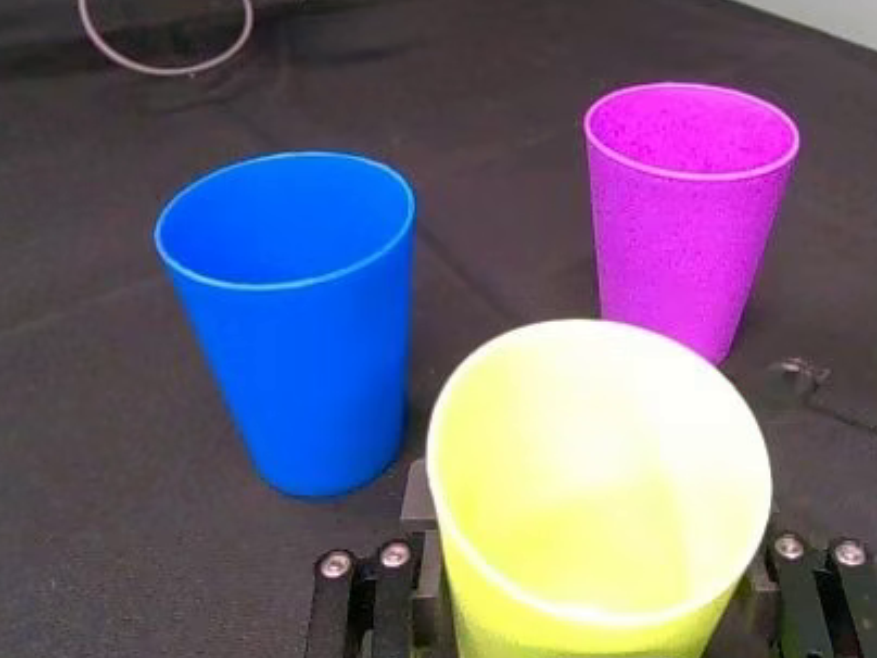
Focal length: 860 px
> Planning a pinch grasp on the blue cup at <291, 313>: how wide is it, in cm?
5.3 cm
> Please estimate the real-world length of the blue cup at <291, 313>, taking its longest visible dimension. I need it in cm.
9.5 cm
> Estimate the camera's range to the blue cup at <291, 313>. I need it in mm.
191 mm
